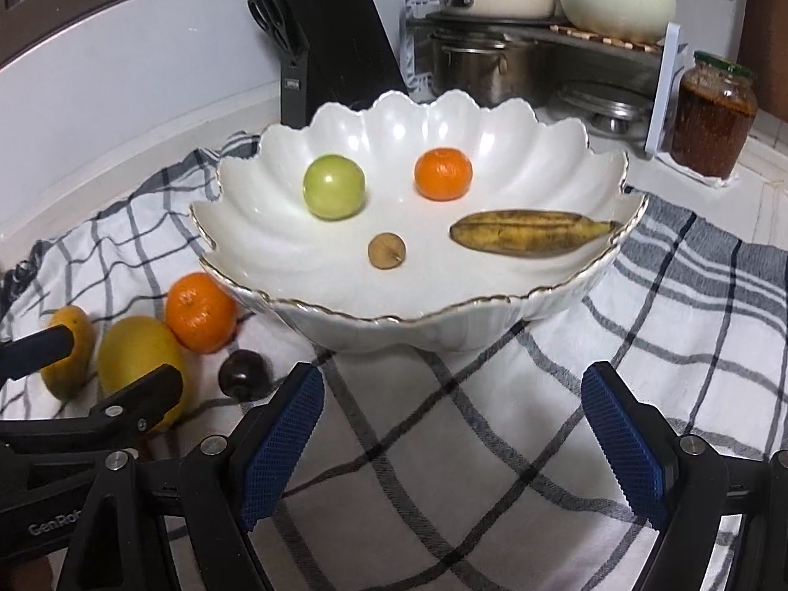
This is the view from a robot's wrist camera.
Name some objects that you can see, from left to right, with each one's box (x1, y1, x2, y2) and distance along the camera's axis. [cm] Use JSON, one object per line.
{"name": "orange fruit", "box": [165, 271, 237, 354], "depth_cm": 17.6}
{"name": "white scalloped bowl", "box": [192, 91, 647, 352], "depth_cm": 24.0}
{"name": "green apple", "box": [303, 155, 365, 221], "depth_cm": 25.8}
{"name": "orange fruit", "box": [414, 148, 473, 202], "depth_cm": 28.5}
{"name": "brown banana", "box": [450, 210, 621, 258], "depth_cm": 22.7}
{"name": "glass jar", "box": [670, 52, 758, 179], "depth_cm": 32.2}

